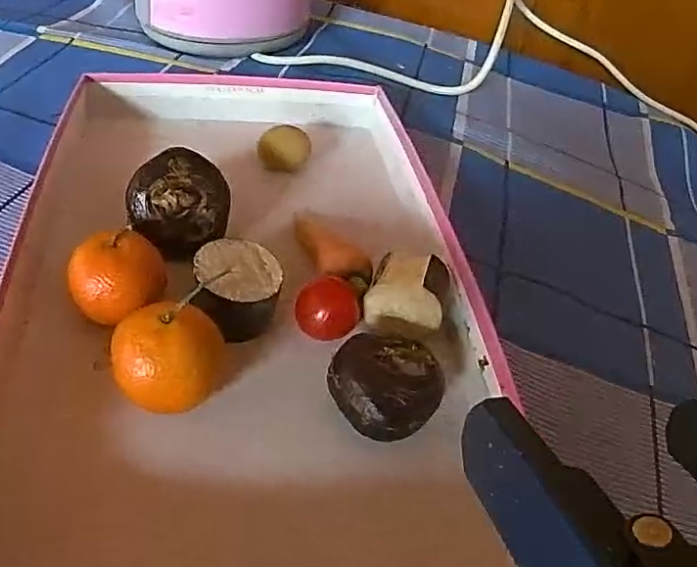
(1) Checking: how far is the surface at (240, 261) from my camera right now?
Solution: Roughly 9.3 in
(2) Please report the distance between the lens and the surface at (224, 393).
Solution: Roughly 8.7 in
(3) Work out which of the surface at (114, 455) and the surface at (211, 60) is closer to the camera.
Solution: The surface at (114, 455)
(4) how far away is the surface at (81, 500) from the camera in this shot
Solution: Roughly 7.0 in
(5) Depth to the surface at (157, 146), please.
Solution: Roughly 12.9 in
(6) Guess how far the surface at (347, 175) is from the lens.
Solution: Roughly 13.3 in
